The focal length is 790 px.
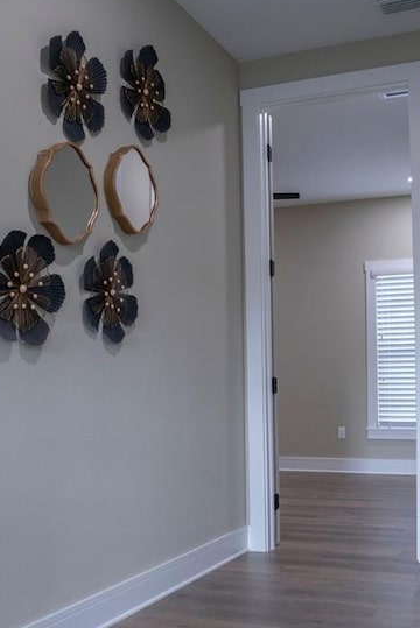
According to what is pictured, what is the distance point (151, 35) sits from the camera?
3813mm

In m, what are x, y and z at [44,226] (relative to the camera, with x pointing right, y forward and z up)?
(-0.59, 2.92, 0.31)

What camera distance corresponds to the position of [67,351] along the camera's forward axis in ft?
9.86

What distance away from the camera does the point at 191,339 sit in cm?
400

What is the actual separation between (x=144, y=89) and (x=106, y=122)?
339mm

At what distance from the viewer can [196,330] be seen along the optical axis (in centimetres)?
406

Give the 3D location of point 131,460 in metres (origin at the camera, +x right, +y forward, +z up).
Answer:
(-0.34, 3.38, -0.63)

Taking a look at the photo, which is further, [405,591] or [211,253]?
[211,253]

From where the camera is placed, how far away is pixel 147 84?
3649mm

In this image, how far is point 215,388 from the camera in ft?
13.9

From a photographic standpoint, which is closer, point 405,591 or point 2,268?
point 2,268

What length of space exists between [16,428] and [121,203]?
3.64 feet

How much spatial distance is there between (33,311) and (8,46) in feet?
2.94

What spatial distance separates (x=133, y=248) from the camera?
11.6 feet

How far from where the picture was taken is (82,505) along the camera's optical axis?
3.03m

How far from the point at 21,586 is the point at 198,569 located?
1422 millimetres

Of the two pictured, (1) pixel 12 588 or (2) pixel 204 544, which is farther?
(2) pixel 204 544

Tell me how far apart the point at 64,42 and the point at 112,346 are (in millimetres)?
1162

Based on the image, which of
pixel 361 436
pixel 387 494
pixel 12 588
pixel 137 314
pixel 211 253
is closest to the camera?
pixel 12 588

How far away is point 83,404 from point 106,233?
0.72 meters

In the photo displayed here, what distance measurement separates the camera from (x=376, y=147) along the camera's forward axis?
20.6ft

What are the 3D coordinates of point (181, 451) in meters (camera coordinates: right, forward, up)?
(-0.14, 3.82, -0.67)

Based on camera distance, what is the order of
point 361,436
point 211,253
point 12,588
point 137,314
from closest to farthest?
1. point 12,588
2. point 137,314
3. point 211,253
4. point 361,436
